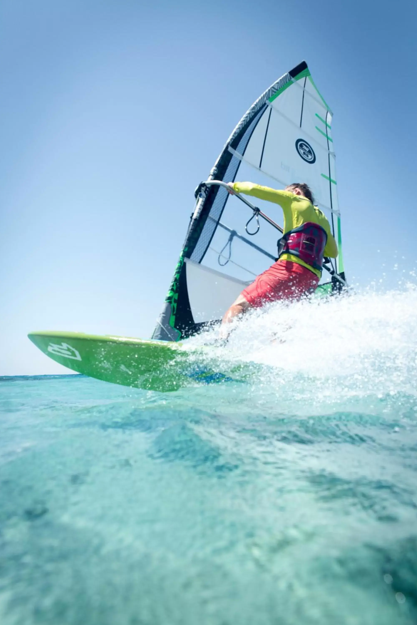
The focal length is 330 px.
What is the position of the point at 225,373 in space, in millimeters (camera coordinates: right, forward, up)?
(155, 2997, -554)

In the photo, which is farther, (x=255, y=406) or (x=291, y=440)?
(x=255, y=406)

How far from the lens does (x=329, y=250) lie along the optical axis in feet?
13.9

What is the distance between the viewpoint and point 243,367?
288cm

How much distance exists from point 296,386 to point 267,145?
478 cm

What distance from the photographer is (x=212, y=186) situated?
5193 millimetres

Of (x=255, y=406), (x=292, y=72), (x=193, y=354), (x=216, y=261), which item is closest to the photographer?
(x=255, y=406)

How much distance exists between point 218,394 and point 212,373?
0.80ft

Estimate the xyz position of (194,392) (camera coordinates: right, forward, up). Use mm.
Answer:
(-139, 3194, -776)

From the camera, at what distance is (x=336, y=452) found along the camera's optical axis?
135cm

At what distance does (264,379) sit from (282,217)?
3468 mm

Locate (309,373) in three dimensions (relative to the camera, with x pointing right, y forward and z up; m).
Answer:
(0.85, 2.76, -0.51)

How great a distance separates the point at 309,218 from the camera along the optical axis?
3684 mm

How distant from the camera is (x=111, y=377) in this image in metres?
3.45

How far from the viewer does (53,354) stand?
389cm

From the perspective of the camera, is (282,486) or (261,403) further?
(261,403)

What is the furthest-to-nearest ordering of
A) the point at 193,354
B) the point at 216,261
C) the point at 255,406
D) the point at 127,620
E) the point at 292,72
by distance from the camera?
the point at 292,72 → the point at 216,261 → the point at 193,354 → the point at 255,406 → the point at 127,620

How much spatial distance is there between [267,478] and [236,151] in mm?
5395

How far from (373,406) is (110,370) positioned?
2.41m

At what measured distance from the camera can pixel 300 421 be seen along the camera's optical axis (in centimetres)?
182

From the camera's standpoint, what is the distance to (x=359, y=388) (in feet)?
8.52

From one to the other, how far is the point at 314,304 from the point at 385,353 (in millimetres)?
883

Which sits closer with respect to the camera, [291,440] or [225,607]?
[225,607]
